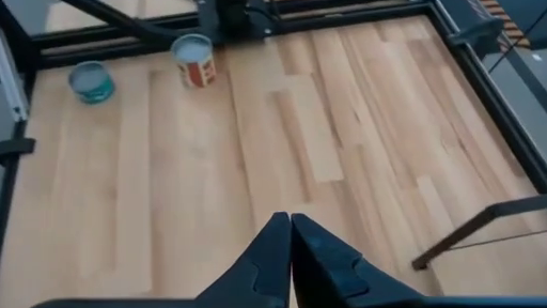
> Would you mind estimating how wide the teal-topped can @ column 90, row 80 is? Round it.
I'd estimate 6 centimetres.
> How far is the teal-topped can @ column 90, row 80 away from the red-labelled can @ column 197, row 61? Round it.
18 centimetres
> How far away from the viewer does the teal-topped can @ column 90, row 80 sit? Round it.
Approximately 55 centimetres.
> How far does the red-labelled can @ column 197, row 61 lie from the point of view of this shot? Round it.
About 53 centimetres from the camera.
